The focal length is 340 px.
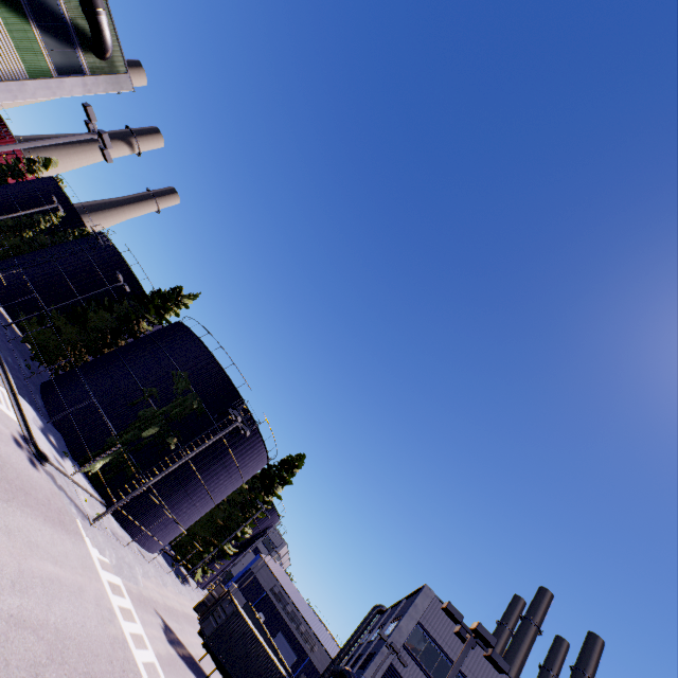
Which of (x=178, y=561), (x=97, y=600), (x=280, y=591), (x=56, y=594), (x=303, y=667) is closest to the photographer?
(x=56, y=594)

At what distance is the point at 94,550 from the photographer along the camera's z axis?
1822cm

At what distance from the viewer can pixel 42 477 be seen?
17688 mm

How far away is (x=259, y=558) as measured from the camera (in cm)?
6756

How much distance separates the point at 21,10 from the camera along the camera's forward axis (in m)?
18.2

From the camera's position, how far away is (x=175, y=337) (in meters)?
31.9

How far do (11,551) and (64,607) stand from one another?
9.61ft

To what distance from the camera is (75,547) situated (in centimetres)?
1623

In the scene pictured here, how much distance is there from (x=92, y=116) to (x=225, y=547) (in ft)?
138

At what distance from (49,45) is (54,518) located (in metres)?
26.0

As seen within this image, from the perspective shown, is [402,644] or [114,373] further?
[114,373]

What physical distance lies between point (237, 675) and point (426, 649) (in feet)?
43.8

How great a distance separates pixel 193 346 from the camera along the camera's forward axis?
31000mm

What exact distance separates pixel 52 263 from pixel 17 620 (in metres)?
40.1

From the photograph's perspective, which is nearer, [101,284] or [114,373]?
[114,373]

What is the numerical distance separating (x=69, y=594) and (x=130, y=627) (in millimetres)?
5391

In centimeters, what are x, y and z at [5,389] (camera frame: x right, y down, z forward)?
(-2022, 305, 2058)

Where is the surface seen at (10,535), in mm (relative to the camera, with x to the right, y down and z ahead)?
(-11485, 6861, 11836)

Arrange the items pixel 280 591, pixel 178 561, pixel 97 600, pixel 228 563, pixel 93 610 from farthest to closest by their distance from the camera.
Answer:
1. pixel 280 591
2. pixel 228 563
3. pixel 178 561
4. pixel 97 600
5. pixel 93 610

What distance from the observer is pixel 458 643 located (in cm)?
2514

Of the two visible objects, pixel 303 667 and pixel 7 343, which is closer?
pixel 7 343

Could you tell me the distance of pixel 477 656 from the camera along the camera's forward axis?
24.7 metres

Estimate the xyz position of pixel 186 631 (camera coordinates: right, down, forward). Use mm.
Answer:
(-11344, 21858, 25297)
